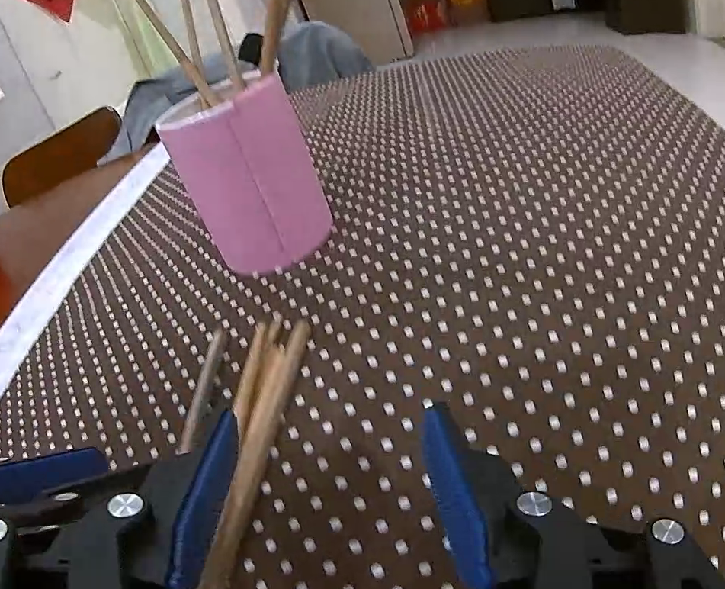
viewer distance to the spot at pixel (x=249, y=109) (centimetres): 23.7
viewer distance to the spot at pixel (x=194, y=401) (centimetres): 22.6
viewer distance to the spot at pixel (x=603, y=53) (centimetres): 49.3
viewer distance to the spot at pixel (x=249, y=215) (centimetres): 27.2
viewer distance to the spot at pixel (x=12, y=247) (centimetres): 54.9
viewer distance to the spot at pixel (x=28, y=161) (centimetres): 86.7
